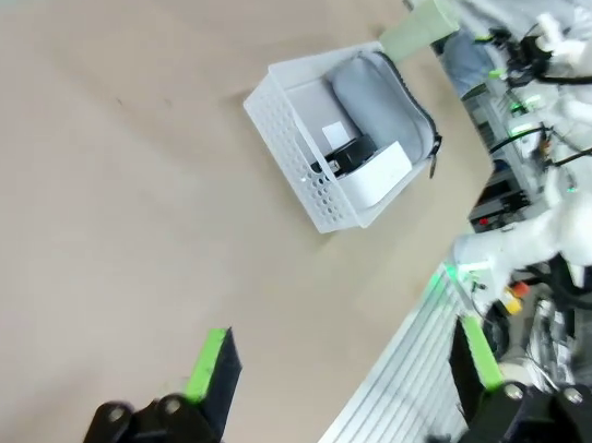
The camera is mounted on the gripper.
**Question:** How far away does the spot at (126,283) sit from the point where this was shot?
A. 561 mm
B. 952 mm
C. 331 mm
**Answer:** C.

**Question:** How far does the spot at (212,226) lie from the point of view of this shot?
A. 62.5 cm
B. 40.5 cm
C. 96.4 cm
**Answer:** B.

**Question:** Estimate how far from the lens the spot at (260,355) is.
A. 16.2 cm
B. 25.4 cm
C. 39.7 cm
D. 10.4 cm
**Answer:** C.

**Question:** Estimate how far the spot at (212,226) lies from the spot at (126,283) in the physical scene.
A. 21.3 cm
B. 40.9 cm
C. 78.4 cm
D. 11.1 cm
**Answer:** D.

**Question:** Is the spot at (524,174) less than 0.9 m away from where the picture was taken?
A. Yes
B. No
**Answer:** B.

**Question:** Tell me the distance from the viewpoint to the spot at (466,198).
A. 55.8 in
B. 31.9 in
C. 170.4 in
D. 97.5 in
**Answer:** B.

